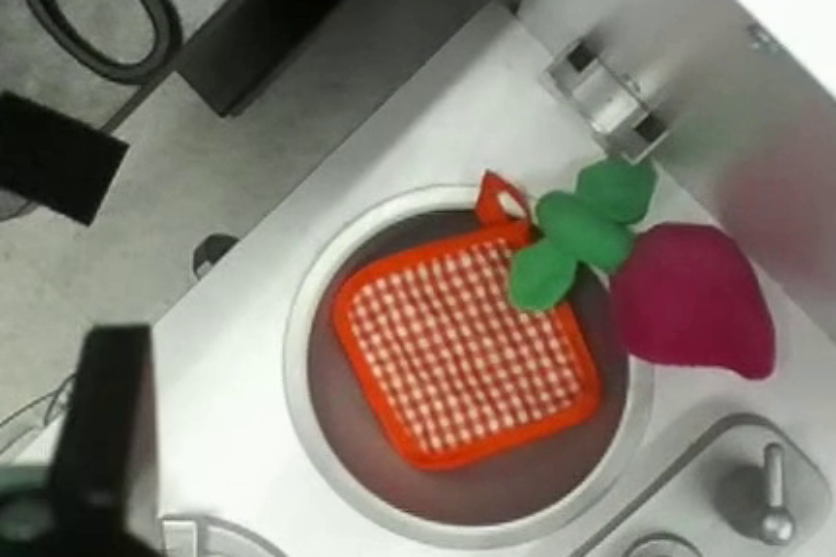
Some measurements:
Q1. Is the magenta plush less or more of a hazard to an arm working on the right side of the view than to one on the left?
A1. more

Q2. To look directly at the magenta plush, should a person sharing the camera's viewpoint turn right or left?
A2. right

